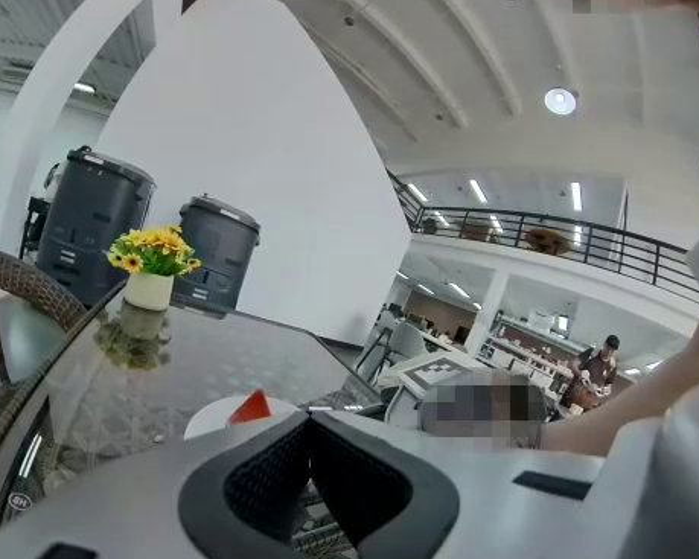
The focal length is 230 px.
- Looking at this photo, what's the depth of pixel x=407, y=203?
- 571.4 centimetres
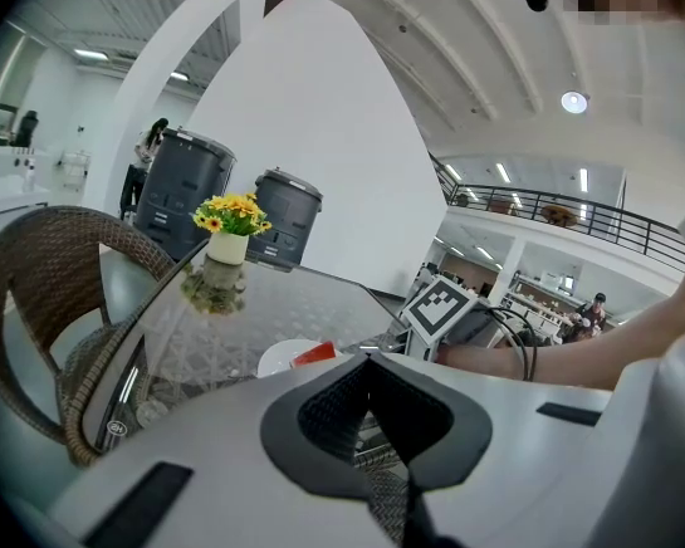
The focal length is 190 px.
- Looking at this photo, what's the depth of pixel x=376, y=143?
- 206.9 centimetres
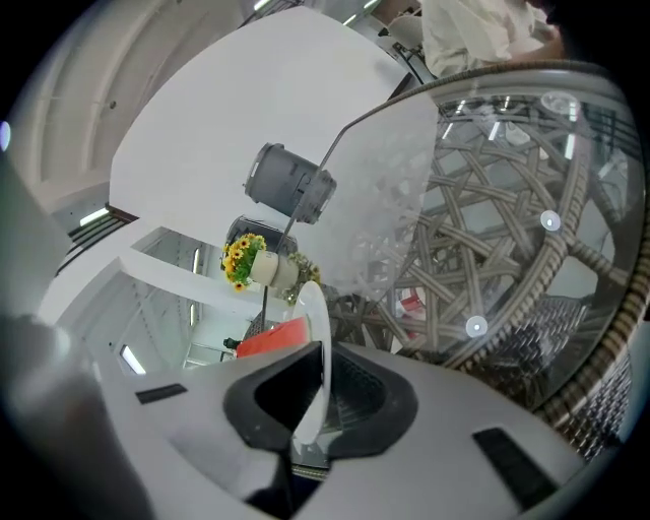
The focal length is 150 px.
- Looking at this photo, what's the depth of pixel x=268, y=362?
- 7.4 centimetres
